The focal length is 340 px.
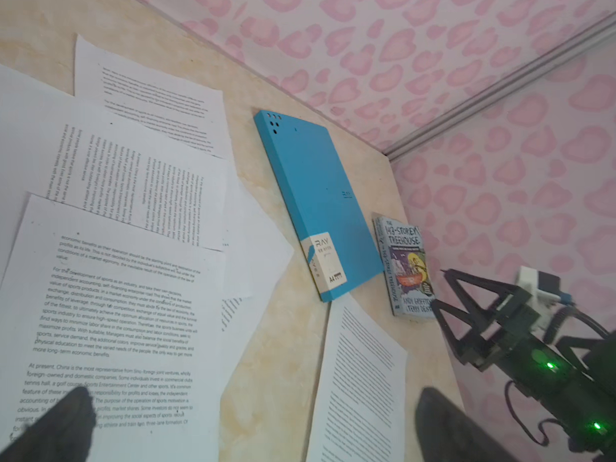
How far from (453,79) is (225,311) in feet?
2.385

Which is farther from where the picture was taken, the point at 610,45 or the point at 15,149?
the point at 610,45

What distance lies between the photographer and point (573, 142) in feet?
2.575

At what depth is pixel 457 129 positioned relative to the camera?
925mm

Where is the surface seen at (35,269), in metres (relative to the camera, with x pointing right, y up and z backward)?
(-0.224, -0.030, -0.245)

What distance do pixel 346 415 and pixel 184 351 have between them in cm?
26.1

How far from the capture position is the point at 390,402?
0.571 m

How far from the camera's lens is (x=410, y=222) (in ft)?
3.179

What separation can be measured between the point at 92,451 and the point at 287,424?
8.48 inches

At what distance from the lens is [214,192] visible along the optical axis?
1.397 feet

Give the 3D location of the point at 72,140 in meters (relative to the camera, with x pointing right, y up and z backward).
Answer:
(-0.238, 0.086, -0.302)

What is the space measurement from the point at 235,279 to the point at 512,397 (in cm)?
67.4

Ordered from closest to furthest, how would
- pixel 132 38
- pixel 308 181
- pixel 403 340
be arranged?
pixel 132 38
pixel 308 181
pixel 403 340

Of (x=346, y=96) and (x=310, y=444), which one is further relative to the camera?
(x=346, y=96)

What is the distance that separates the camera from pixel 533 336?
1.554 ft

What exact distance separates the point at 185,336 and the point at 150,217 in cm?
12.3

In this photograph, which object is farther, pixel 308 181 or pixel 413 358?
pixel 413 358

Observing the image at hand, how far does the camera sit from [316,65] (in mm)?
676

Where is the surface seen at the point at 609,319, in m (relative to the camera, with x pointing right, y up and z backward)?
(0.533, -0.147, -0.721)

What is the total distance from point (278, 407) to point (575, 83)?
0.849 metres

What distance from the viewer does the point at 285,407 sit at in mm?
405

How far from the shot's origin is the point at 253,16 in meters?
0.548

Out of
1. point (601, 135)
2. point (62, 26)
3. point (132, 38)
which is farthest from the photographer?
point (601, 135)
